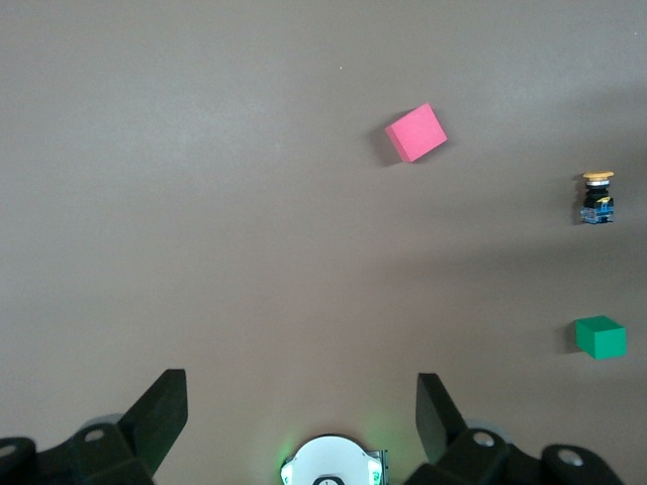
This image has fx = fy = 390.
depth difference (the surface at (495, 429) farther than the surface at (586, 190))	9.7 cm.
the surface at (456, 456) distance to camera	9.8 cm.
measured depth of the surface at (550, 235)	63.7 cm.
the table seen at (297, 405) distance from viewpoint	70.8 cm.
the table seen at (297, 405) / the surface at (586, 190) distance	60.8 cm.
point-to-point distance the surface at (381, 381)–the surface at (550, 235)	37.7 cm.
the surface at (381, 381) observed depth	69.6 cm.
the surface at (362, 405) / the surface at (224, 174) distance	47.0 cm.
